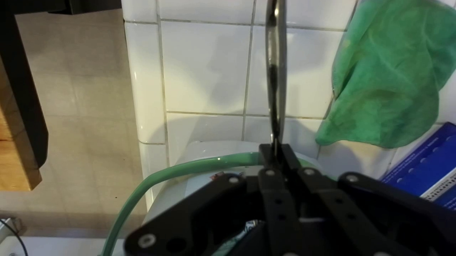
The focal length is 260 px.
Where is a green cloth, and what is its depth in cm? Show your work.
Location: (392, 81)
Edge pixels: (333, 62), (442, 87)
Size in the image = √((442 - 333)² + (87 - 62)²) = 112 px
Actual size ≈ 14.0 cm
Depth = focal length · actual size / size in the image = 260 · 14.0 / 112 = 32.5 cm
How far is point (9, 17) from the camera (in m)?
0.383
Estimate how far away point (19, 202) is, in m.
1.672
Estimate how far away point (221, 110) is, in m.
0.341
